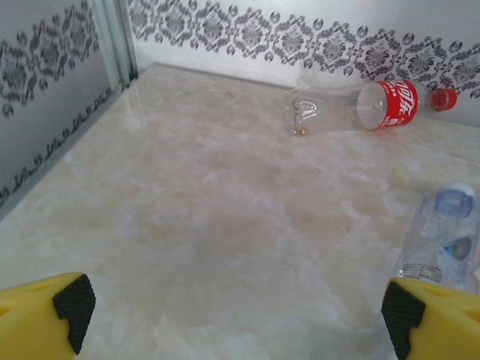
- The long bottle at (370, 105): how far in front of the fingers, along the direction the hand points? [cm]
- 31.5 centimetres
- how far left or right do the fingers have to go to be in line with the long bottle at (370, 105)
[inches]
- 6.8 inches to the right
